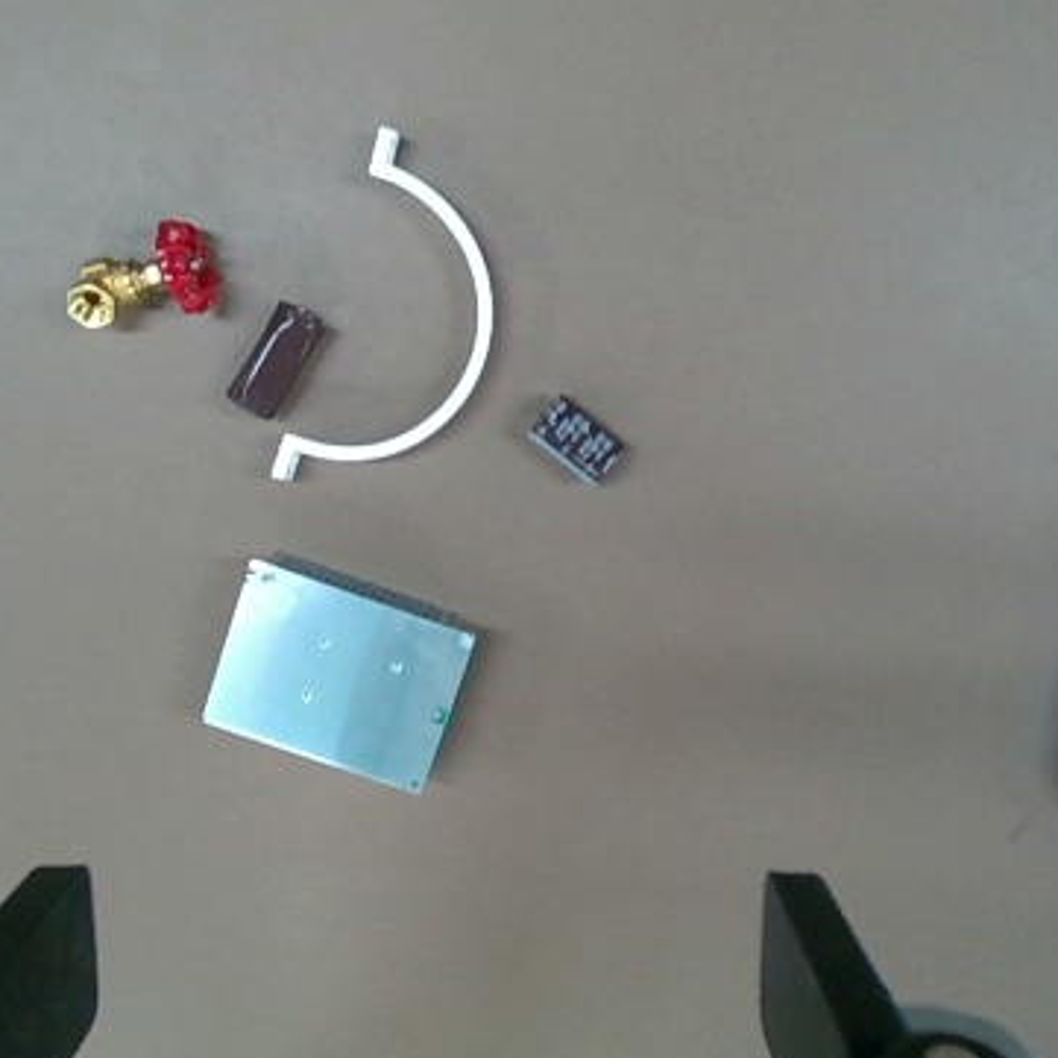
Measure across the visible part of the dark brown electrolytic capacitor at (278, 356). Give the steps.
Physical size ≈ 6.4 cm
Opposite edges: (246, 410), (307, 310)
Size in pixels = sqrt((307 - 246)^2 + (410 - 310)^2) = 117 px
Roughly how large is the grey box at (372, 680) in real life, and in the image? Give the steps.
Physical size ≈ 12.9 cm
Opposite edges: (229, 633), (451, 707)
Size in pixels = sqrt((451 - 229)^2 + (707 - 633)^2) = 234 px
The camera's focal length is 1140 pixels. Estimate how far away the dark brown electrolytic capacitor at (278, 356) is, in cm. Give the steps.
Distance = focal length * physical size / size in pixels = 1140 * 6.4 / 117 = 62.4 cm
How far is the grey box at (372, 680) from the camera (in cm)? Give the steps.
Distance = focal length * physical size / size in pixels = 1140 * 12.9 / 234 = 62.8 cm
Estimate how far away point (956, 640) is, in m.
0.654
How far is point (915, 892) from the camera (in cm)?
67.7
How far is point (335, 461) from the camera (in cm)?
64.7
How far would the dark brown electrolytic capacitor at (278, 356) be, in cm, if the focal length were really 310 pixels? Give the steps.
Distance = focal length * physical size / size in pixels = 310 * 6.4 / 117 = 17.0 cm
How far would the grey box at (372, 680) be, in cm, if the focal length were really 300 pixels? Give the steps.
Distance = focal length * physical size / size in pixels = 300 * 12.9 / 234 = 16.5 cm
